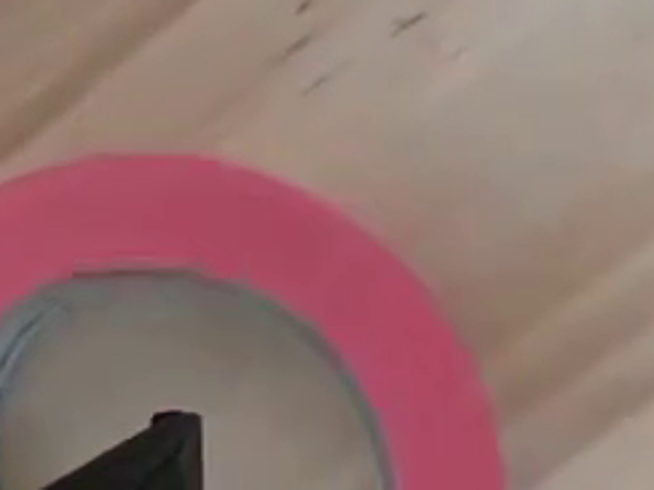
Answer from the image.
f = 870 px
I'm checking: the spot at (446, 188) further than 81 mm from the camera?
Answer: Yes.
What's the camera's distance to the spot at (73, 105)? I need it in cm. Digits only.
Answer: 16.9
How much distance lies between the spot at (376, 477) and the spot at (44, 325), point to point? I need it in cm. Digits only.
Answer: 7.1
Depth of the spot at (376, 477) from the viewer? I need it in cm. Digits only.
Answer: 16.9
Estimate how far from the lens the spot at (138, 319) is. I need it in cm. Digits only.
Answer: 17.0
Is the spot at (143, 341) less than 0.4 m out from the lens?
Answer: Yes.
